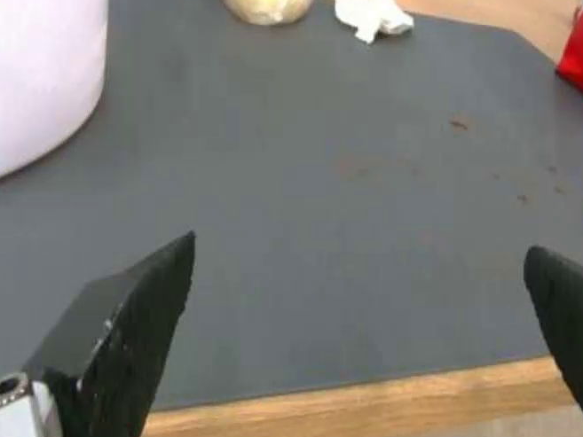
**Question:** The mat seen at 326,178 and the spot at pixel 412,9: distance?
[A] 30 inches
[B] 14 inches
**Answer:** [B]

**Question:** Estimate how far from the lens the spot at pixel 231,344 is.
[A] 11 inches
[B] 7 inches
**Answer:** [B]

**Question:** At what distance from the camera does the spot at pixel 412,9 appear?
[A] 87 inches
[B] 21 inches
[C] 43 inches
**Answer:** [B]

